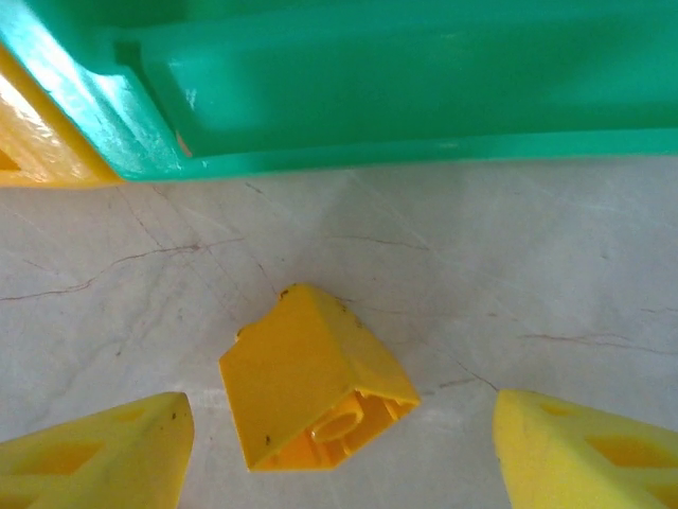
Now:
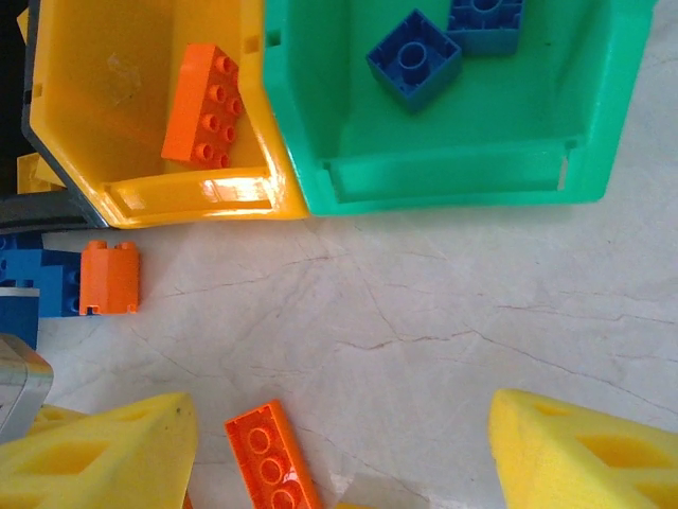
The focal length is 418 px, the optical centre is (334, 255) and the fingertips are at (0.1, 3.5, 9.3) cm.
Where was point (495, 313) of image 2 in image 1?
[518, 347]
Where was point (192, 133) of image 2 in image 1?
out of view
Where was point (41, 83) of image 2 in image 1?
out of view
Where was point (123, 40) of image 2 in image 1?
out of view
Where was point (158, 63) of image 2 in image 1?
out of view
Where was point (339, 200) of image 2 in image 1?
[187, 151]
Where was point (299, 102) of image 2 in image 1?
out of view
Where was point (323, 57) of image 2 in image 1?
out of view
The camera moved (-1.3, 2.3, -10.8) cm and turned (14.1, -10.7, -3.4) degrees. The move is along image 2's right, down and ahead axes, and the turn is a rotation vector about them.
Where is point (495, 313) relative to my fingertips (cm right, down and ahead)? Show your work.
Same point in image 1: (518, 347)
Lens distortion: small
With the camera's turn undone = (518, 347) rotated by (-14.1, 10.7, 3.4) degrees = (636, 499)
Shift in y = 499 - 313 = 186 px
Pixels from centre = 499 - 255 = 244 px
Depth = (focal length · move down - pixels from centre · move ahead) / shift = (418 · 2.3 - 244 · (-10.8)) / 186 = (961.4 - (-2635.2)) / 186 = 3596.6 / 186 = 19.3 cm
Right of the camera = (x - centre x) · depth / focal length = (495 - 334) · 19.3 / 418 = 7.4 cm
Down from the camera = (y - centre y) · depth / focal length = (313 - 255) · 19.3 / 418 = 2.7 cm
Offset = (right, down, depth) - fingertips = (7.4, 2.7, 19.3) - (0.1, 3.5, 9.3) = (7.3, -0.8, 10.0) cm
Is that point where the fingertips would close? no
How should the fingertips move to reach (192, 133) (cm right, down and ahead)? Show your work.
Same point in image 1: out of view, so can't triangulate
Depth by eye ≈ 21.7 cm
Right of the camera = (x - centre x) · depth / focal length = (192 - 334) · 21.7 / 418 = -7.4 cm
Down from the camera = (y - centre y) · depth / focal length = (133 - 255) · 21.7 / 418 = -6.3 cm
Offset = (right, down, depth) - fingertips = (-7.4, -6.3, 21.7) - (0.1, 3.5, 9.3) = (-7.5, -9.8, 12.4) cm
Is that point where the fingertips would close? no
